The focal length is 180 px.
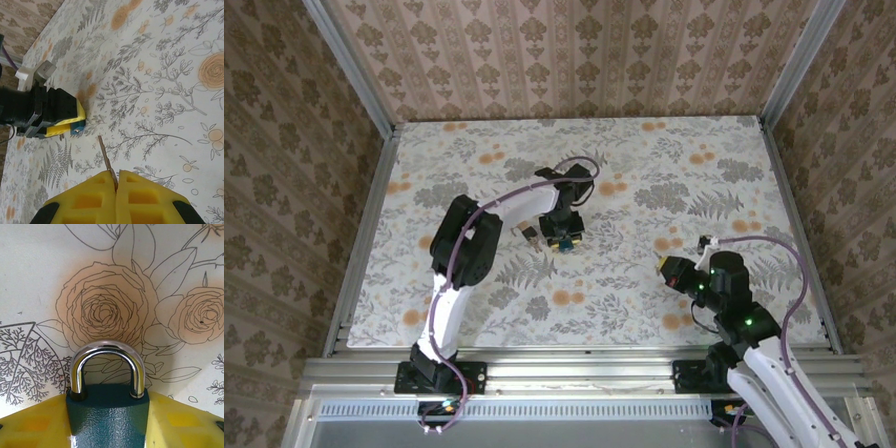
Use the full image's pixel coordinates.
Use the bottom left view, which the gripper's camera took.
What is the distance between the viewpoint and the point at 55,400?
0.271 ft

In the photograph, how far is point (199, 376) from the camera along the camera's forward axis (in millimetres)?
93

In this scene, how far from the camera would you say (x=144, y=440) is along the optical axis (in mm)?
87

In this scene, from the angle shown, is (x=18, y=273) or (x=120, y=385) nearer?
(x=18, y=273)

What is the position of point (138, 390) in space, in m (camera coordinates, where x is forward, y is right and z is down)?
(0.082, 0.012, 0.024)

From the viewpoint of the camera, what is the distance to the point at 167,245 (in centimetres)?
6.5

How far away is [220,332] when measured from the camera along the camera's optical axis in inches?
3.26

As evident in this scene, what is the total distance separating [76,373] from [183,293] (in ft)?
0.180

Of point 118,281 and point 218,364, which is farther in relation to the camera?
point 218,364

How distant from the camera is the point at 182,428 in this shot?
0.061 meters

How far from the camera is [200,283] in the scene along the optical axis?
2.84 inches

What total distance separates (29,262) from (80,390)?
0.056 meters

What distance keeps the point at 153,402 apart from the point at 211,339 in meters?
0.039

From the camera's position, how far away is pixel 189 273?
0.070 meters

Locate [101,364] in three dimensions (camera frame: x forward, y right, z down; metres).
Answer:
(0.084, -0.005, 0.013)

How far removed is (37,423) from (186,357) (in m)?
0.071
